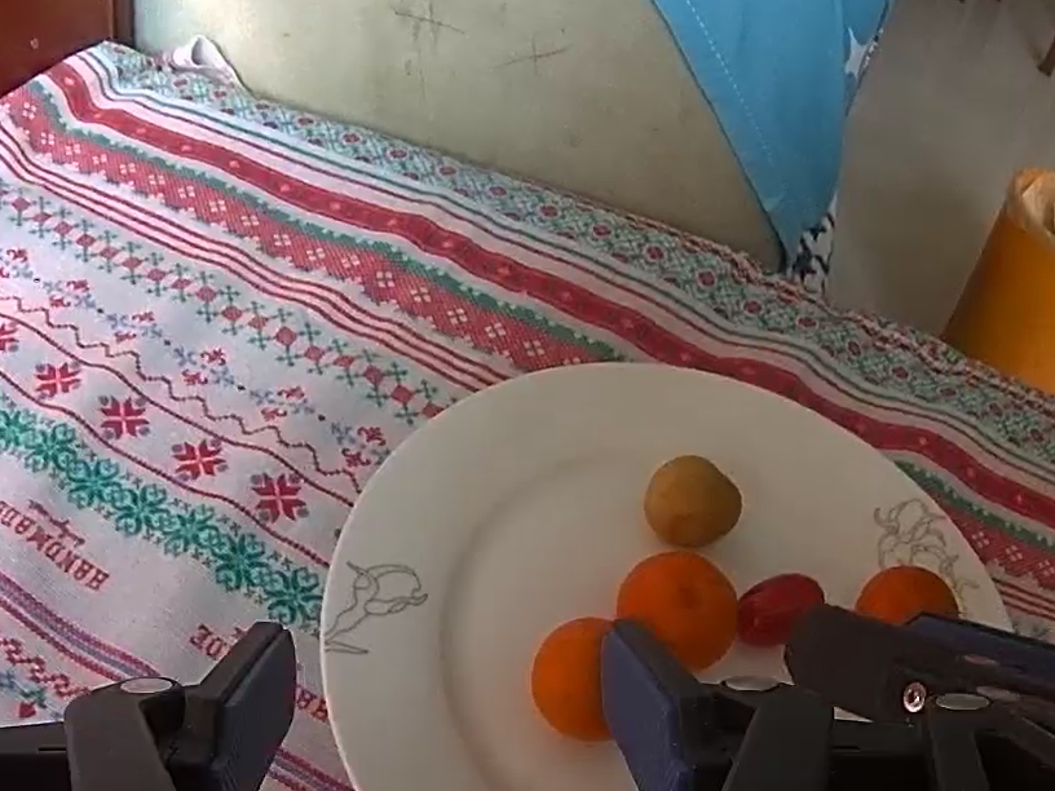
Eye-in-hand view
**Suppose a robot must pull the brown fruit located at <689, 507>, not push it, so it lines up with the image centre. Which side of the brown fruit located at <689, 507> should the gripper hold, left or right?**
Left

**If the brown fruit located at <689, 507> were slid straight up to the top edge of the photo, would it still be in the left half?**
No

